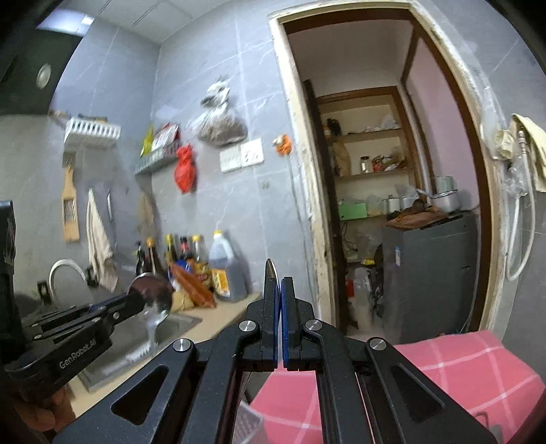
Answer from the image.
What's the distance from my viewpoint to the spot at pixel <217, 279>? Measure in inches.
27.7 in

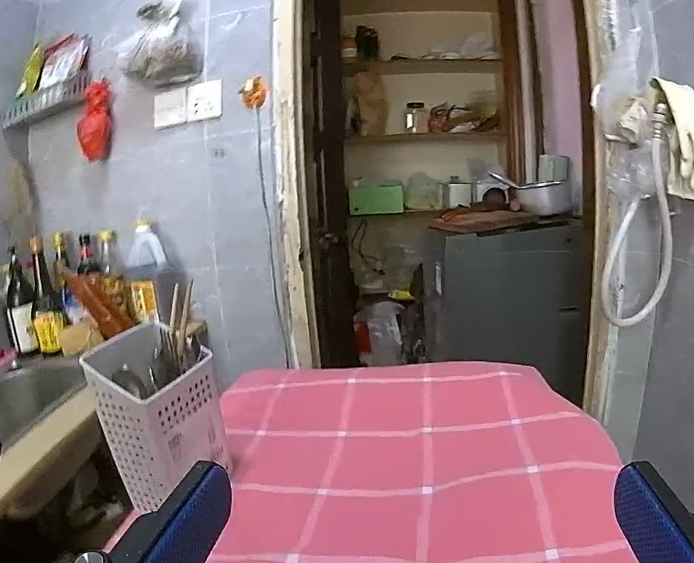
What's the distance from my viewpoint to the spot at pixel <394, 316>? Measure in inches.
77.5 in

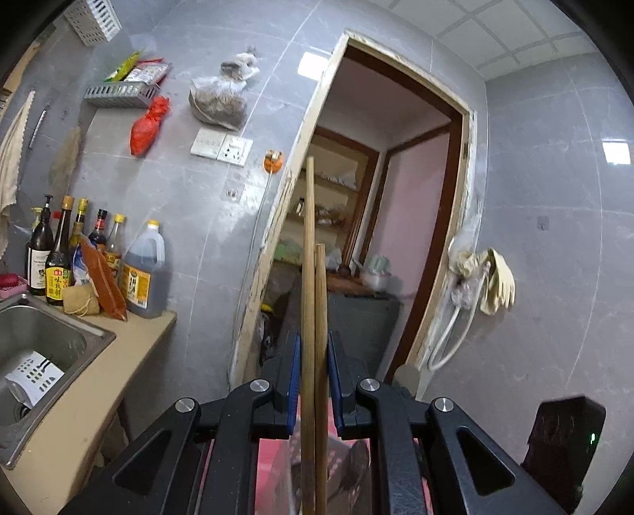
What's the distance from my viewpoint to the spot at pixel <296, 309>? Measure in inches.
56.3 in

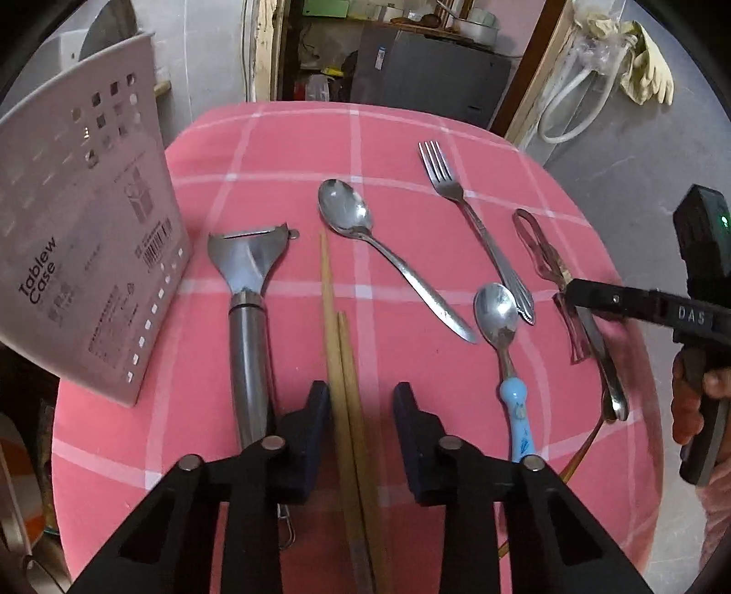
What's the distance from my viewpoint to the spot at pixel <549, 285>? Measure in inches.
7.1 in

